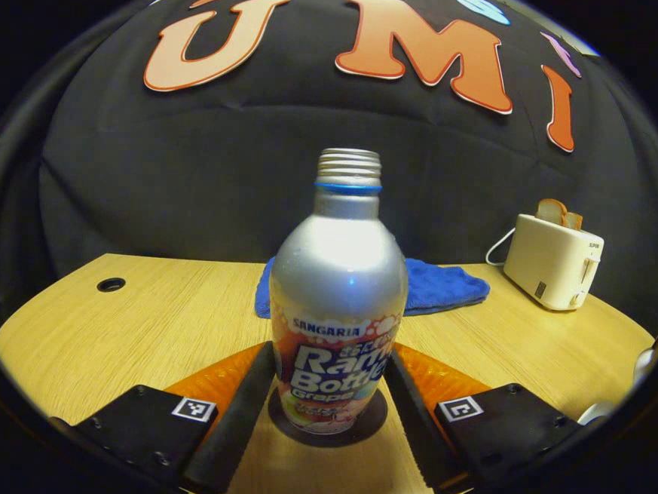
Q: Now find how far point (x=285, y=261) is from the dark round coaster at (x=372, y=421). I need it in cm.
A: 15.0 centimeters.
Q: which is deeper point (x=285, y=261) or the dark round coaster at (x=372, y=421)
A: The dark round coaster at (x=372, y=421).
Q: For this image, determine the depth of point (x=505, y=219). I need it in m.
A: 0.440 meters.
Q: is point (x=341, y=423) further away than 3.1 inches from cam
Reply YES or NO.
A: YES.
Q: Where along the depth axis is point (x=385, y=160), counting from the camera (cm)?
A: 36.8 centimeters.
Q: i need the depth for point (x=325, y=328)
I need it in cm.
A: 8.4 centimeters.
